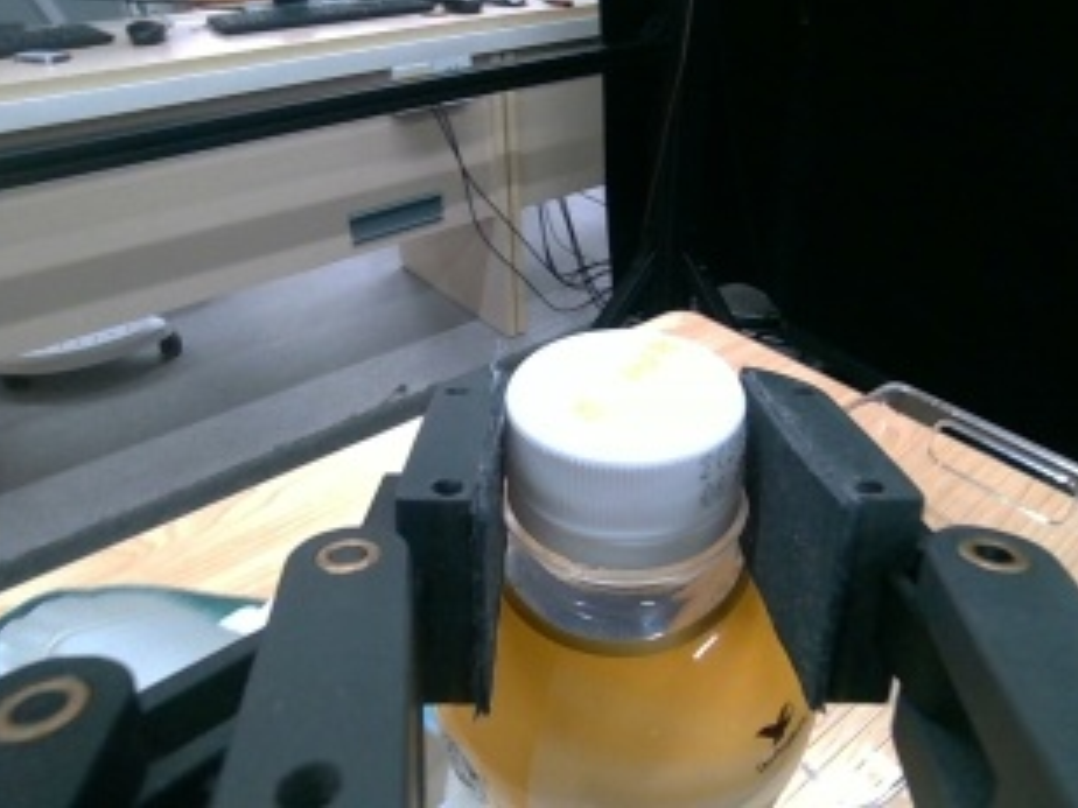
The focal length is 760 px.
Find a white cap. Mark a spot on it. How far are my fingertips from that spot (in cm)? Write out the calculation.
Where the fingertips would meet: at (608, 439), depth ~ 11.4 cm
White cap: at (621, 397), depth ~ 8.0 cm
Forward = object depth - fingertip depth = 8.0 - 11.4 = -3.4 cm
Right of the fingertips ~ -0.1 cm
Down from the fingertips ~ -0.7 cm
Distance = sqrt(forward**2 + right**2 + down**2) = sqrt((-3.4)**2 + (-0.1)**2 + (-0.7)**2) = 3.5 cm
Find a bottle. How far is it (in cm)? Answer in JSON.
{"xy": [649, 701], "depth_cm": 8.2}
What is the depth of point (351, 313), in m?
2.061
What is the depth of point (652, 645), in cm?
8.3
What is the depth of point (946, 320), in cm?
140.8
